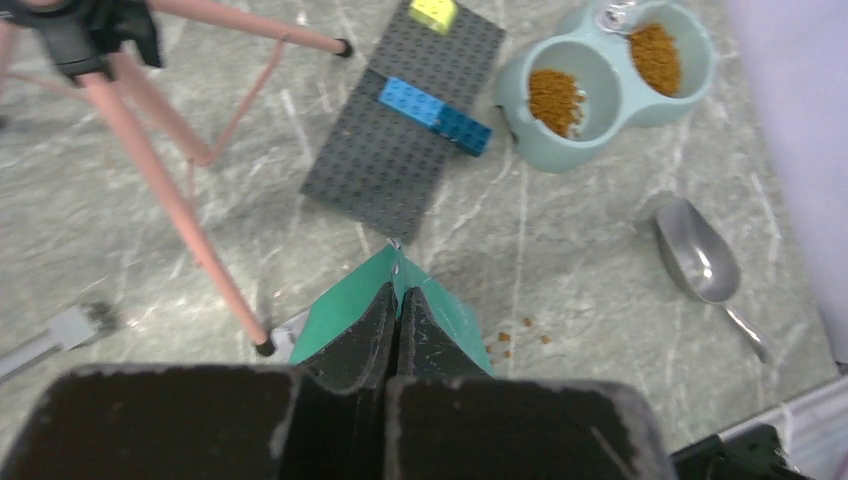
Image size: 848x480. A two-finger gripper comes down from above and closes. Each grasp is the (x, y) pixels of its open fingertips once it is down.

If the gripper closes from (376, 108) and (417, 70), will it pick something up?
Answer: No

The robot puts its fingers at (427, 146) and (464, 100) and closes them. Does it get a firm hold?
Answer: Yes

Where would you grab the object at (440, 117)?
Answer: [[426, 138], [445, 98]]

